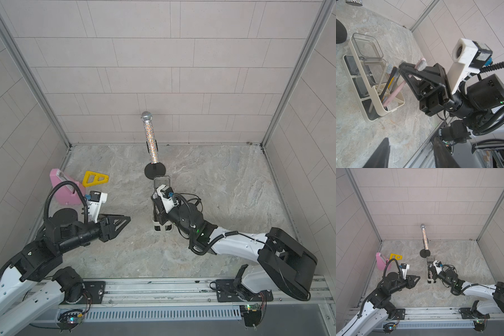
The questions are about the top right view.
distance from fingertips to the pink toothbrush located at (x=395, y=91)?
Approximately 16.0cm.

What's the fingertip-to-target distance if the target is the toothbrush holder located at (x=380, y=109)?
Approximately 16.6cm.

